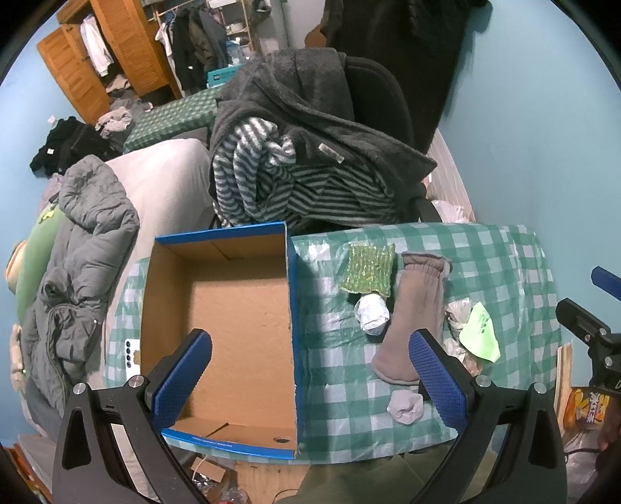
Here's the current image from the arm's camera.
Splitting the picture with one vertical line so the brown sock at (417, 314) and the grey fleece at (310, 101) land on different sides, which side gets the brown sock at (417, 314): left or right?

right

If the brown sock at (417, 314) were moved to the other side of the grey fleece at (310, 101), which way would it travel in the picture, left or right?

left

